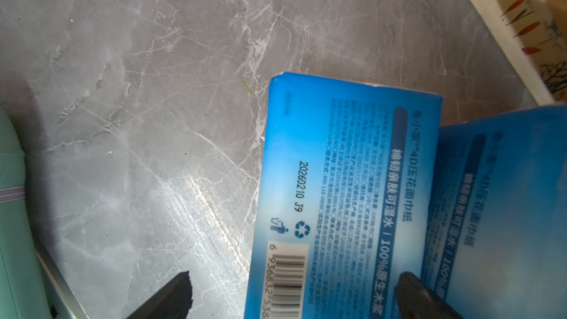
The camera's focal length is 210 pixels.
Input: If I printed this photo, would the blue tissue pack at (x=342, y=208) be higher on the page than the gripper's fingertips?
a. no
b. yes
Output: b
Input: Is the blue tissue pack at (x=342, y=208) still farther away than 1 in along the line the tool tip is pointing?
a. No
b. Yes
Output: a
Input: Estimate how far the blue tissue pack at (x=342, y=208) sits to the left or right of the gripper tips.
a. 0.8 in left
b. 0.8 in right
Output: b
